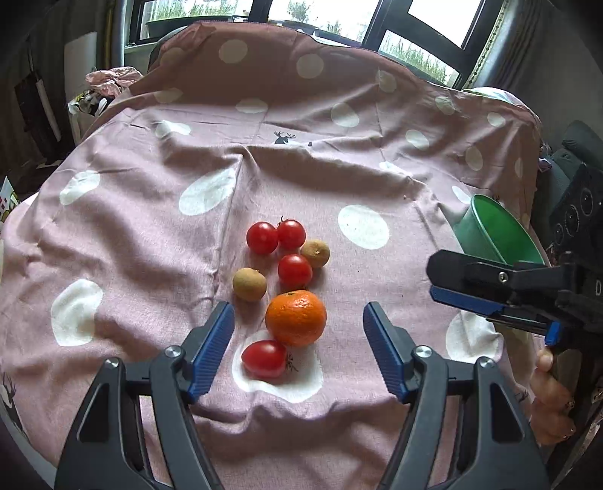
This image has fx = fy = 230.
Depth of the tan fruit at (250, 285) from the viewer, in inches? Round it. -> About 6 inches.
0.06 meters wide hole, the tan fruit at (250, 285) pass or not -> Yes.
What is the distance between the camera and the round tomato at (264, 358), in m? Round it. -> About 0.13 meters.
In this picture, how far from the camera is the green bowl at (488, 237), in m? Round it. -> About 0.20 meters.
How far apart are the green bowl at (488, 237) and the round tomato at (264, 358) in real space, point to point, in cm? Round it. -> About 25 centimeters.
